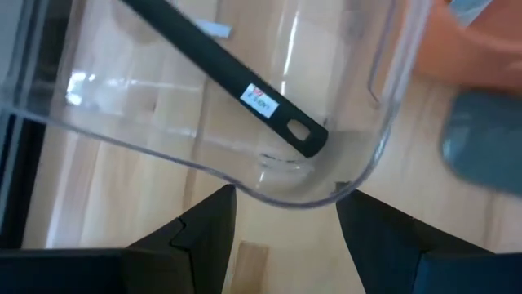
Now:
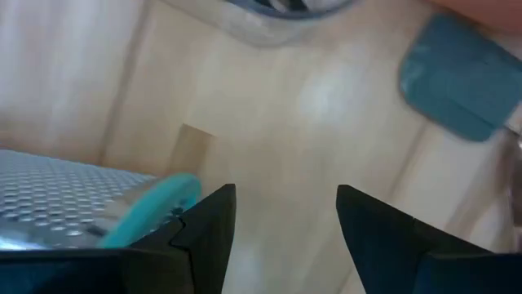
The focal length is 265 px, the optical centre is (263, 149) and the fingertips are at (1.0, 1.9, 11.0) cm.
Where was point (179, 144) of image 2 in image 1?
[240, 262]
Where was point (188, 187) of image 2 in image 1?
out of view
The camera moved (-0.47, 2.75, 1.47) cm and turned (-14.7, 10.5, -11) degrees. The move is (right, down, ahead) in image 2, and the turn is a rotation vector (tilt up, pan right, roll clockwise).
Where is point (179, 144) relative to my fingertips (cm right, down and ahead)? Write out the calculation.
Match in image 1: (240, 262)
Lens distortion: small
Without the rotation = (240, 262) rotated by (14.7, -10.5, 11) degrees = (179, 180)
Parallax in y = 180 - 144 = 36 px
Pixels from centre = 180 - 149 = 31 px
Depth = (focal length * move down - pixels from centre * move ahead) / parallax = (265 * 2.75 - 31 * 1.47) / 36 = (728.75 - 45.57) / 36 = 683.18 / 36 = 19.0 cm
Right of the camera = (x - centre x) * depth / focal length = (179 - 263) * 19.0 / 265 = -6.0 cm
Down from the camera = (y - centre y) * depth / focal length = (144 - 149) * 19.0 / 265 = -0.4 cm
Offset = (right, down, depth) - fingertips = (-6.0, -0.4, 19.0) - (1.0, 1.9, 11.0) = (-7.0, -2.3, 8.0) cm
Would closing now pinch that exact spot? no
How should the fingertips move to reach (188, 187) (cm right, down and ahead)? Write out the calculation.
Match in image 1: out of view, so can't triangulate
Estimated depth ~ 15.5 cm
Right of the camera = (x - centre x) * depth / focal length = (188 - 263) * 15.5 / 265 = -4.4 cm
Down from the camera = (y - centre y) * depth / focal length = (187 - 149) * 15.5 / 265 = 2.2 cm
Offset = (right, down, depth) - fingertips = (-4.4, 2.2, 15.5) - (1.0, 1.9, 11.0) = (-5.4, 0.3, 4.5) cm
Would closing now pinch that exact spot? no
